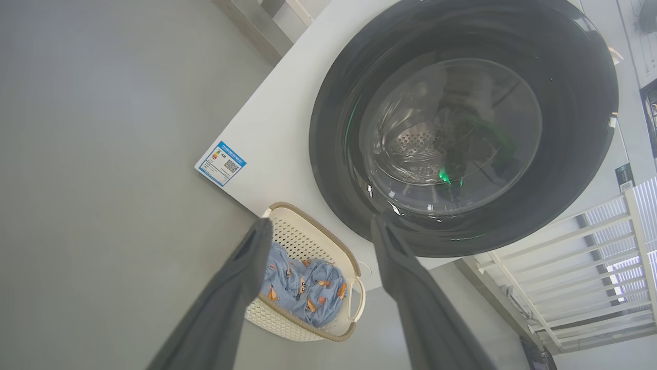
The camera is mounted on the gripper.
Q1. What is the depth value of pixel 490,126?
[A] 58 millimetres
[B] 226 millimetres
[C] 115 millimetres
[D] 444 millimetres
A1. D

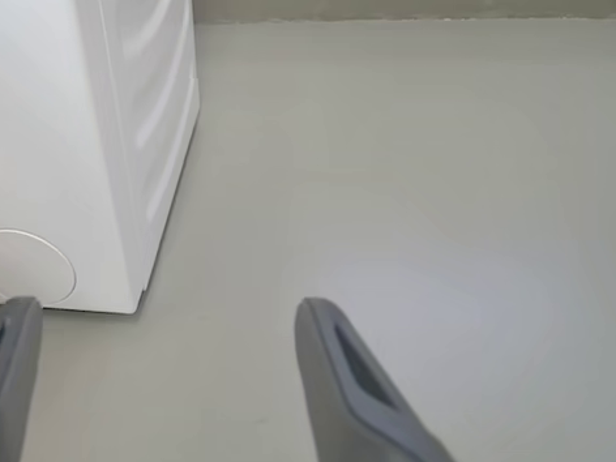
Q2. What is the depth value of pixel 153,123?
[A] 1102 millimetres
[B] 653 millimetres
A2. B

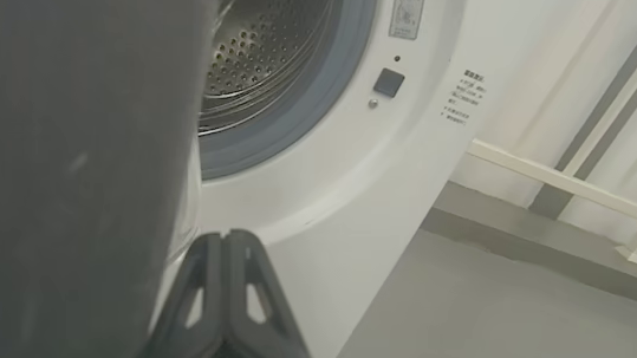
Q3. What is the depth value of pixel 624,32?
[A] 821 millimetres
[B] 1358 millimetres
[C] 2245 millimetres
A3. B

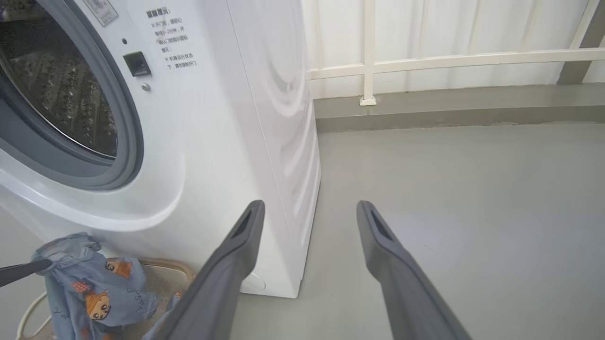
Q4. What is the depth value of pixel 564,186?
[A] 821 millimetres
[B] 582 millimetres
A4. B

